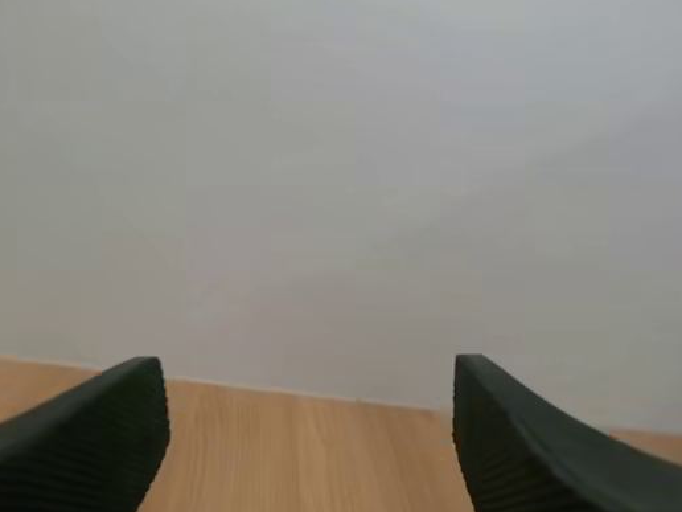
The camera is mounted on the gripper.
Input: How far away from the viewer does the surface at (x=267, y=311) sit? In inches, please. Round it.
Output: I'd say 19in.
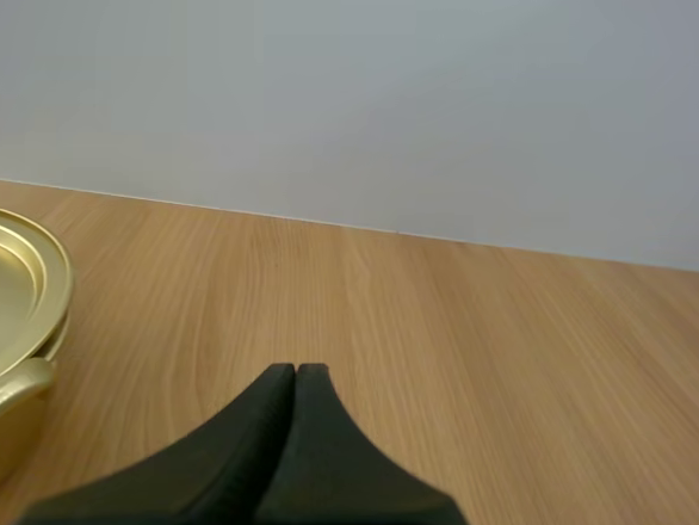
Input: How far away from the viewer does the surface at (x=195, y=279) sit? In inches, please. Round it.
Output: I'd say 15in.
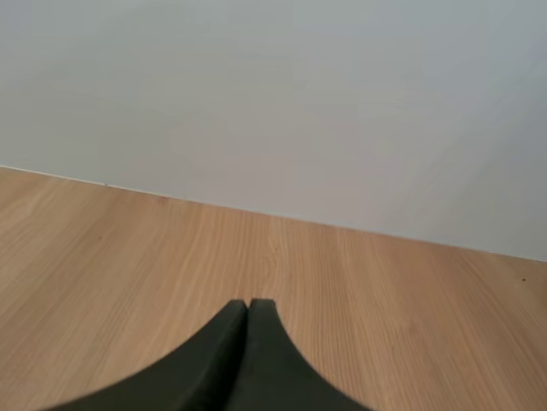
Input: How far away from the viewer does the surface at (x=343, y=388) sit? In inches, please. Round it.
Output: I'd say 11in.
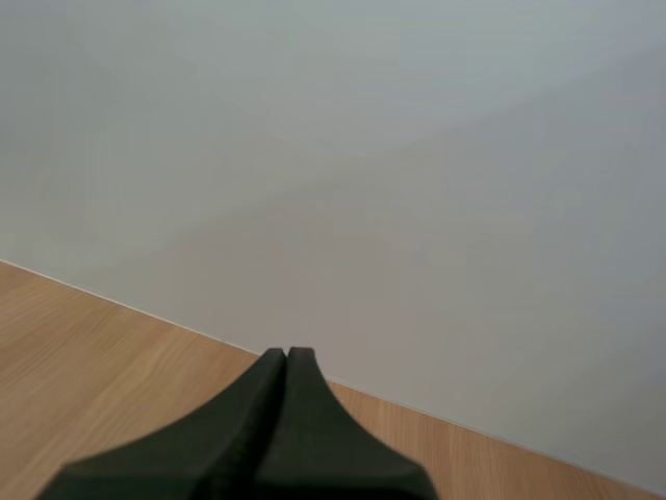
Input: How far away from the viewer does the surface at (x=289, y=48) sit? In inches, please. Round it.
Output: I'd say 13in.
